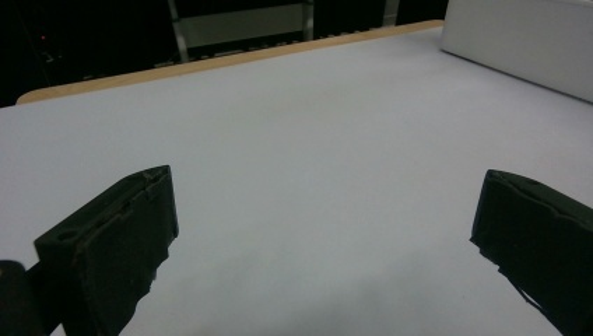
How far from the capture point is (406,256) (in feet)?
0.609

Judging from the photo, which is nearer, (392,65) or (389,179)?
(389,179)

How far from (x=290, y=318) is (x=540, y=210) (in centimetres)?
12.6

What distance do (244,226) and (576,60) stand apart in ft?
1.307

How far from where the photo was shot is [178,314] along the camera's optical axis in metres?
0.159

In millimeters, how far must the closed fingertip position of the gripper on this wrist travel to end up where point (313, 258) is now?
86

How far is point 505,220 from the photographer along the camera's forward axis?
0.080m

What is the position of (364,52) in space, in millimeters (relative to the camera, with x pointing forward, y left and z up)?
(468, -104, 179)

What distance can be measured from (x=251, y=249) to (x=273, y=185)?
6.1 centimetres

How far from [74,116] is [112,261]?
1.078 ft

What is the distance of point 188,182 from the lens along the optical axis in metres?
0.239

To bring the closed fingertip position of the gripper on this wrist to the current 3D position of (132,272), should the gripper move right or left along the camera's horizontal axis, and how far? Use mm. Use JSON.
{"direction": "left", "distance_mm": 48}

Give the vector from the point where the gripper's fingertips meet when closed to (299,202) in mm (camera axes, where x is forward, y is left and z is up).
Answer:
(109, 7, -17)

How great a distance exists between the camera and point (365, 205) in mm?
220

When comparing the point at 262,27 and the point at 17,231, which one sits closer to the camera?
the point at 17,231

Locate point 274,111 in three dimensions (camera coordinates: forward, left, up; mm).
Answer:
(326, 23, 61)

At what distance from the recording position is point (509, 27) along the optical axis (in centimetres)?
37.4

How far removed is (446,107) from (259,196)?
0.238 m

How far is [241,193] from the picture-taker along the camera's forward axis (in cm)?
22.9

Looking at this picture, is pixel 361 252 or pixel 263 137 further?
pixel 263 137

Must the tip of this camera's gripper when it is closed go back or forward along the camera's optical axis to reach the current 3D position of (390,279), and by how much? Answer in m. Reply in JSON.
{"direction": "forward", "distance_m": 0.061}

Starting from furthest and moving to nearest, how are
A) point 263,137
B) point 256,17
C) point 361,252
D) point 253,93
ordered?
point 256,17 > point 253,93 > point 263,137 > point 361,252

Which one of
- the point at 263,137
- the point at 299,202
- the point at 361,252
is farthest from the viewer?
the point at 263,137

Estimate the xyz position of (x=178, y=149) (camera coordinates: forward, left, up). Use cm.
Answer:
(27.4, 10.7, 1.8)

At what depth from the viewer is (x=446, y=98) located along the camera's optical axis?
347mm

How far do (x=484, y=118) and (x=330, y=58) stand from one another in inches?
8.89

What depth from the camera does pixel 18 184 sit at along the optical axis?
237 millimetres
